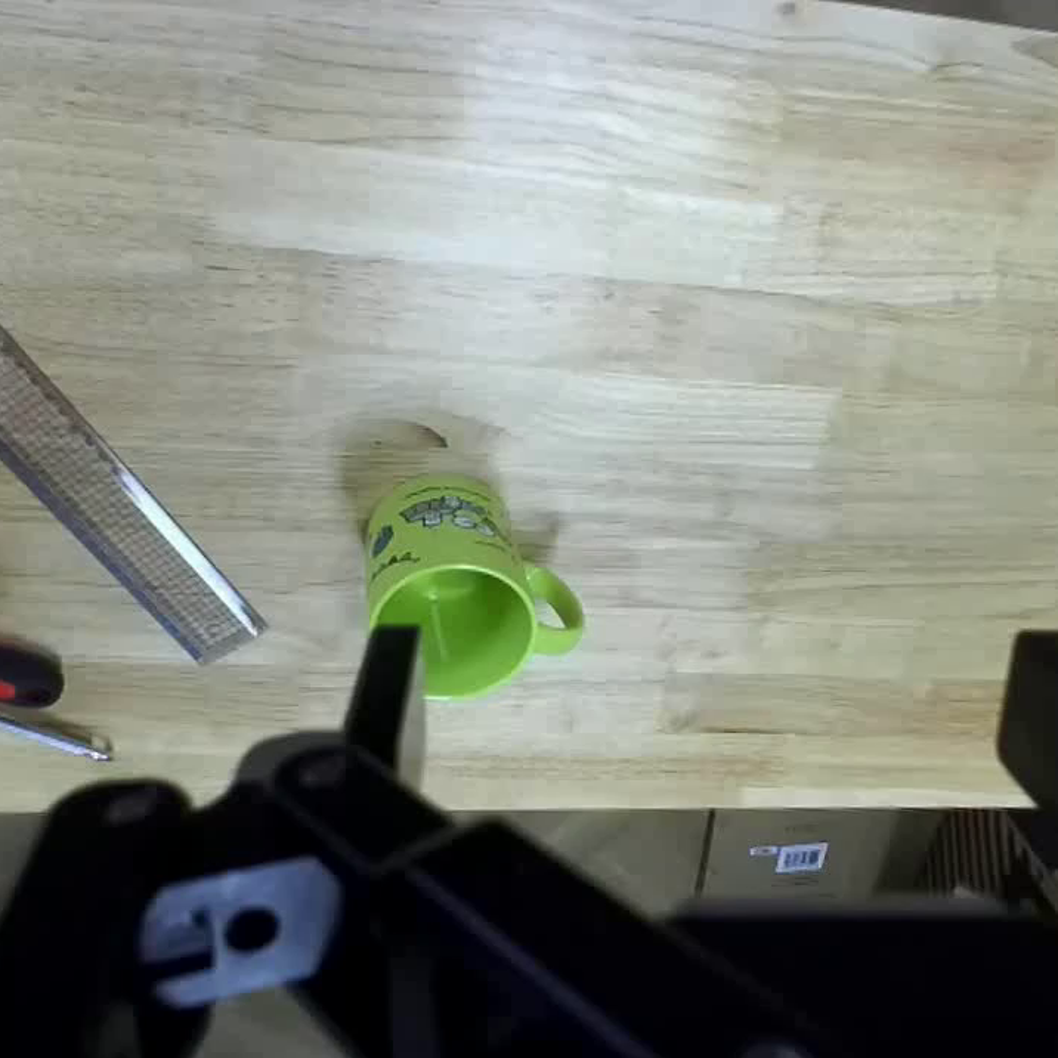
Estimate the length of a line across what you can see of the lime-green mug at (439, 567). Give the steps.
True size ≈ 11.7 cm
Edge pixels: (385, 498), (518, 669)
Size in the image = √((518 - 385)² + (669 - 498)²) = 217 px
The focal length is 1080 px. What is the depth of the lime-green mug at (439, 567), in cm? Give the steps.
Depth = focal length × true size / size in the image = 1080 × 11.7 / 217 = 58.2 cm
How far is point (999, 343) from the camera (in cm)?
60.7
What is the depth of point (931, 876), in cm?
185.8
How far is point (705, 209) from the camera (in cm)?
54.3
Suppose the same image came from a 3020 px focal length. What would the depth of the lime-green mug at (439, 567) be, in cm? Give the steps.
Depth = focal length × true size / size in the image = 3020 × 11.7 / 217 = 162.8 cm
